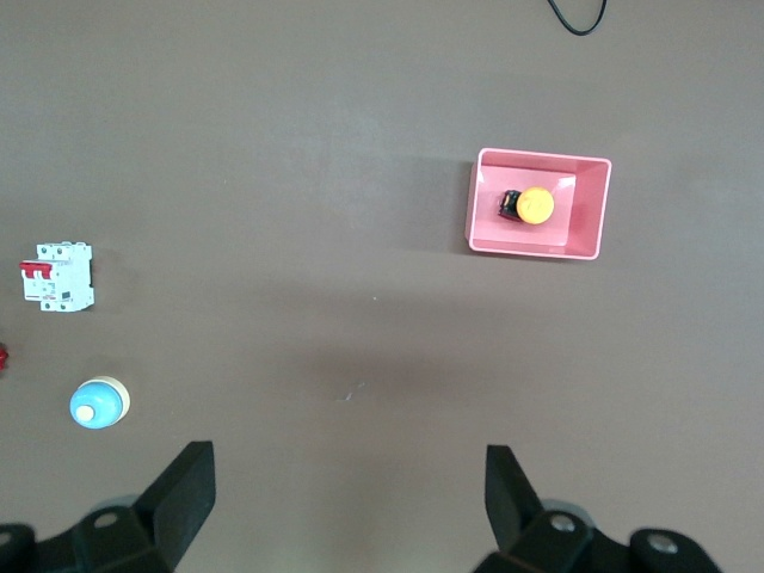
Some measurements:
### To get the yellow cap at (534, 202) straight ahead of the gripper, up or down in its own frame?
up

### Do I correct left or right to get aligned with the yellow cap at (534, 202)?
right

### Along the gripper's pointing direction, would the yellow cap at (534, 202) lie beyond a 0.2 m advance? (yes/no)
yes

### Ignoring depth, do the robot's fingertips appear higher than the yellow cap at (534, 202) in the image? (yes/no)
no

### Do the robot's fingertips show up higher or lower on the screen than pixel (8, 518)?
higher

